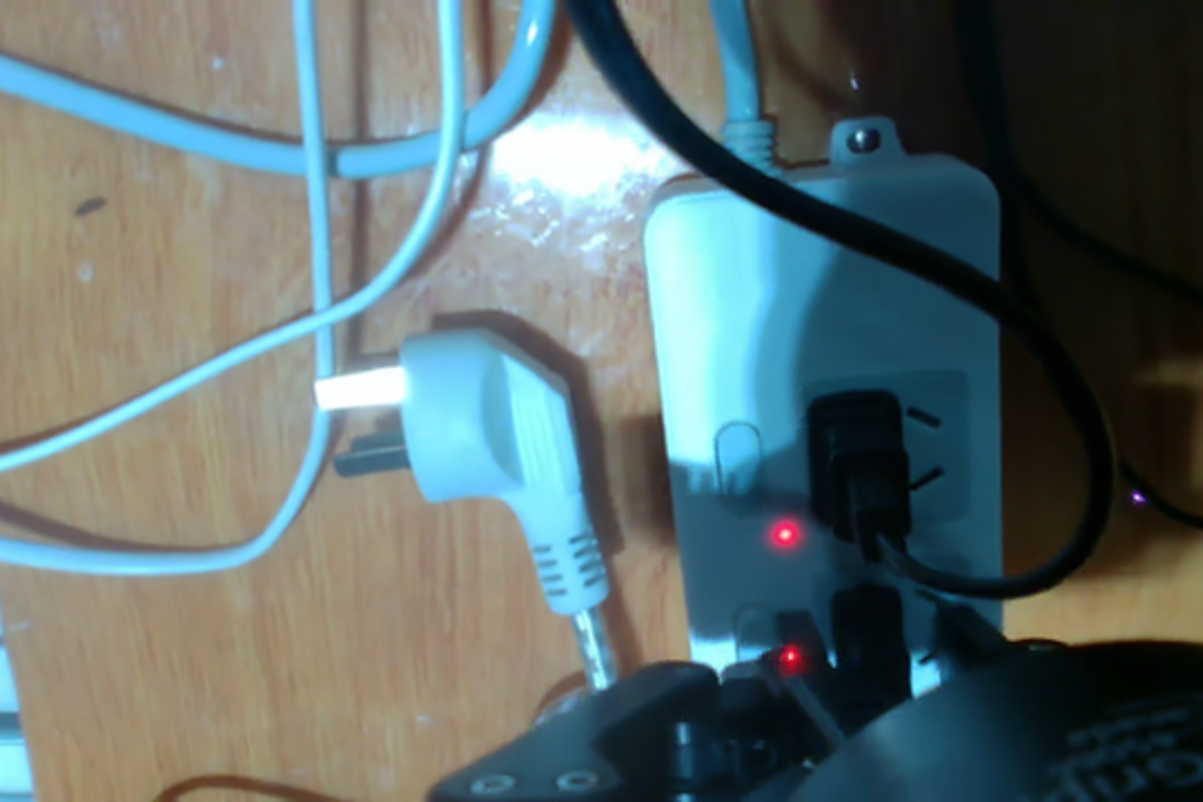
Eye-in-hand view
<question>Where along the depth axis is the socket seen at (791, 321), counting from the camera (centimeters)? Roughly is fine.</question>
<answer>20 cm</answer>
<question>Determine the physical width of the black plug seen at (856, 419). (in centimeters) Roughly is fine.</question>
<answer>2 cm</answer>
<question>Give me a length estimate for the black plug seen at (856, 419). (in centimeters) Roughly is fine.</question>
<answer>3 cm</answer>
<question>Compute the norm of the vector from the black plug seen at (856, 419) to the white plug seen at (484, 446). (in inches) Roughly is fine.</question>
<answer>3 in</answer>
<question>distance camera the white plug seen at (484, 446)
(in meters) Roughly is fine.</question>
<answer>0.20 m</answer>
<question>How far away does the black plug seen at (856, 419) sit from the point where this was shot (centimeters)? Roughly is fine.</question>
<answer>20 cm</answer>
